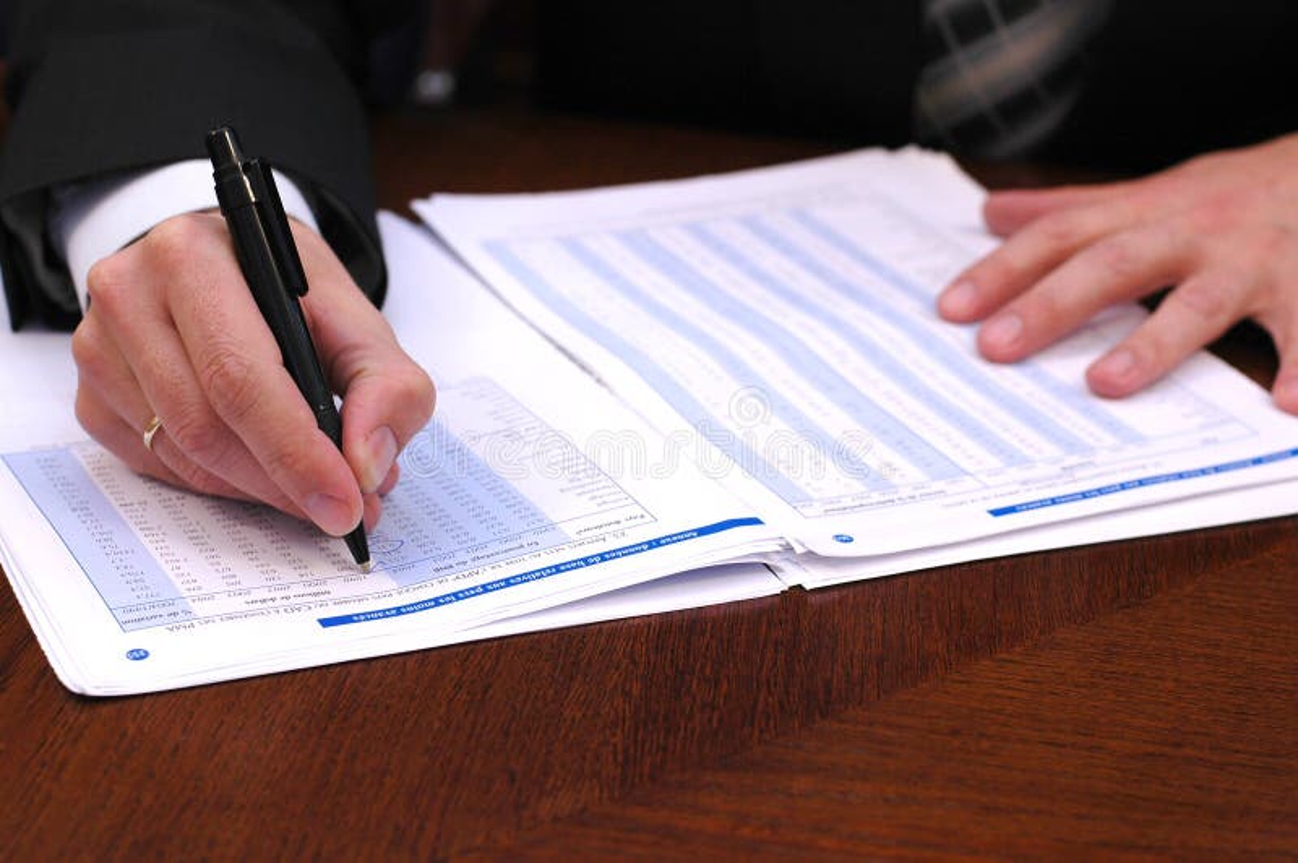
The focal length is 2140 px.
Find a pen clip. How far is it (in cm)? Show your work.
Pixel: (276, 224)
Endpoints: (252, 159), (300, 296)
Size in the image = √((300 − 252)² + (296 − 159)²) = 145 px
Real size ≈ 4.1 cm
Depth = focal length × real size ÷ size in the image = 2140 × 4.1 ÷ 145 = 60.5 cm
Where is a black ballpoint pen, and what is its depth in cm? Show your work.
Pixel: (276, 279)
Endpoints: (221, 127), (370, 565)
Size in the image = √((370 − 221)² + (565 − 127)²) = 463 px
Real size ≈ 13.1 cm
Depth = focal length × real size ÷ size in the image = 2140 × 13.1 ÷ 463 = 60.5 cm
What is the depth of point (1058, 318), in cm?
77.7
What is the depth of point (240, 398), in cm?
59.0
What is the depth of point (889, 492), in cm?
66.1
